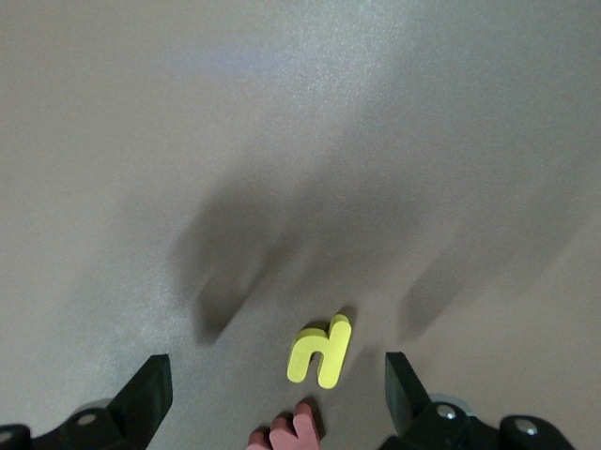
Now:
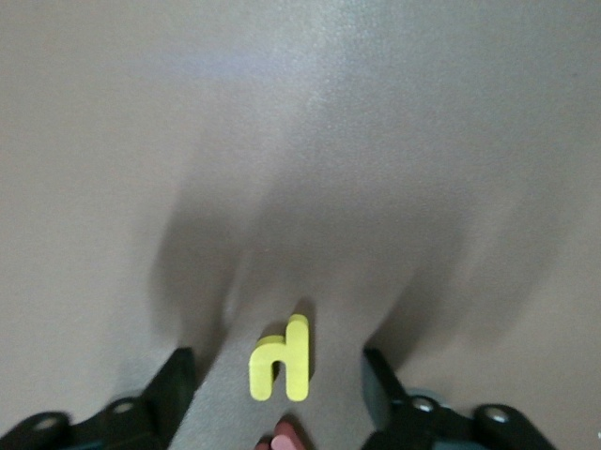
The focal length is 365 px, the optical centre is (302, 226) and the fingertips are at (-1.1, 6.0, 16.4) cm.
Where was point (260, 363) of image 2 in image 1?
[302, 351]
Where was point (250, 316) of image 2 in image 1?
[297, 308]
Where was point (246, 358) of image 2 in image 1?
[288, 343]
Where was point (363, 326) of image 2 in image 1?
[398, 329]
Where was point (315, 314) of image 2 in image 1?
[357, 316]
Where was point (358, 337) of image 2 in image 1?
[391, 338]
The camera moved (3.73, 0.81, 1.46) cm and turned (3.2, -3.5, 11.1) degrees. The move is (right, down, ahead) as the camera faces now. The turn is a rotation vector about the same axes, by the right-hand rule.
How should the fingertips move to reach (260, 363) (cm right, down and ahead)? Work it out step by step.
Match in image 1: (302, 351)
Lens distortion: small
Without the rotation = (302, 351) rotated by (-3.2, 3.5, -11.1) degrees = (351, 370)
Shift in x = 351 − 260 = 91 px
Pixels from centre = 351 − 302 = 49 px
Depth = (focal length × move right − pixels from centre × move ahead) ÷ shift = (365 × 3.73 − 49 × 1.46) ÷ 91 = (1361.45 − 71.54) ÷ 91 = 1289.91 ÷ 91 = 14.2 cm
Right of the camera = (x − centre x) × depth ÷ focal length = (260 − 302) × 14.2 ÷ 365 = -1.6 cm
Down from the camera = (y − centre y) × depth ÷ focal length = (363 − 226) × 14.2 ÷ 365 = 5.3 cm
Offset = (right, down, depth) − fingertips = (-1.6, 5.3, 14.2) − (-1.1, 6.0, 16.4) = (-0.5, -0.7, -2.2) cm
Between the fingers? yes
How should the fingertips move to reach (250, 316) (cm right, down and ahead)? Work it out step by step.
Match in image 1: (297, 308)
Lens distortion: small
Without the rotation = (297, 308) rotated by (-3.2, 3.5, -11.1) degrees = (337, 327)
Shift in x = 337 − 250 = 87 px
Pixels from centre = 337 − 302 = 35 px
Depth = (focal length × move right − pixels from centre × move ahead) ÷ shift = (365 × 3.73 − 35 × 1.46) ÷ 87 = (1361.45 − 51.1) ÷ 87 = 1310.35 ÷ 87 = 15.1 cm
Right of the camera = (x − centre x) × depth ÷ focal length = (250 − 302) × 15.1 ÷ 365 = -2.2 cm
Down from the camera = (y − centre y) × depth ÷ focal length = (316 − 226) × 15.1 ÷ 365 = 3.7 cm
Offset = (right, down, depth) − fingertips = (-2.2, 3.7, 15.1) − (-1.1, 6.0, 16.4) = (-1.1, -2.3, -1.3) cm
Between the fingers? no
